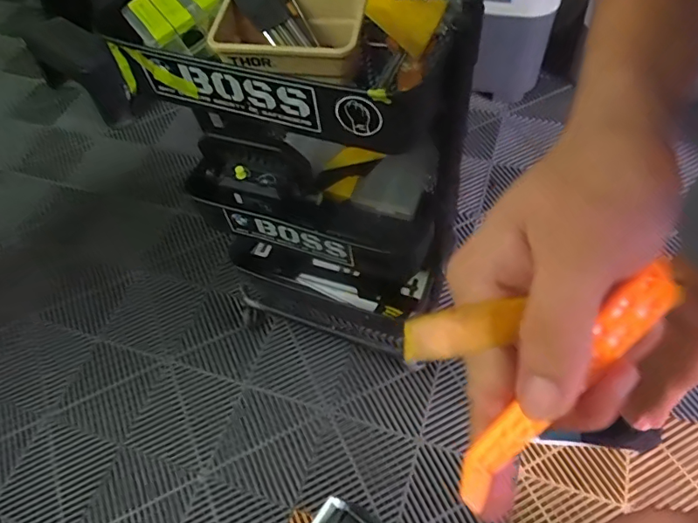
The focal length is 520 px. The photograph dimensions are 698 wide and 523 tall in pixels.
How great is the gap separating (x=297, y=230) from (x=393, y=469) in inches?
21.49

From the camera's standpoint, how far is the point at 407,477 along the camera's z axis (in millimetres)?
1027

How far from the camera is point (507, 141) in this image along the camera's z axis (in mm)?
1483

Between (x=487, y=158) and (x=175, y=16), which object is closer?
(x=175, y=16)

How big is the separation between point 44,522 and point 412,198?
0.955 m

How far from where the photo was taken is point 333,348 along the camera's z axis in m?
1.182

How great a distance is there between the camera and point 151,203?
1.502 metres

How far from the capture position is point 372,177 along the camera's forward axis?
2.846 ft

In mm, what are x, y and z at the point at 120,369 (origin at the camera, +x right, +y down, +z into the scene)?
(-524, 249, 1198)

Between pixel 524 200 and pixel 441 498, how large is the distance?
3.149 ft

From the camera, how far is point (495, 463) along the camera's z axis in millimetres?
183

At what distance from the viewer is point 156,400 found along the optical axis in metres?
1.149

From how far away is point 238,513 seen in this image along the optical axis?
1.019 meters

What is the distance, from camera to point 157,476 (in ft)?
3.489

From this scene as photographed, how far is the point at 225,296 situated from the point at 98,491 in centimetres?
48.2

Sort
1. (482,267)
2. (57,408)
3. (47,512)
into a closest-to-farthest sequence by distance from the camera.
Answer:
(482,267) < (47,512) < (57,408)

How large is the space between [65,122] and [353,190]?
1157 millimetres

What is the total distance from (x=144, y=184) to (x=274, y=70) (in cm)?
101.7

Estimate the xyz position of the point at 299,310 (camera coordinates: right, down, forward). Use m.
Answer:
(-0.108, 0.107, 1.131)

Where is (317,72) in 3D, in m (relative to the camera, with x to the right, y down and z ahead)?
(-0.034, -0.204, 0.552)

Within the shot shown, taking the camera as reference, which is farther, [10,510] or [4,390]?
[4,390]

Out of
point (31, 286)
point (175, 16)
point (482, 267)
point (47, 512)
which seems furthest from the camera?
point (31, 286)

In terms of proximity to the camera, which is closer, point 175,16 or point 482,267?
point 482,267
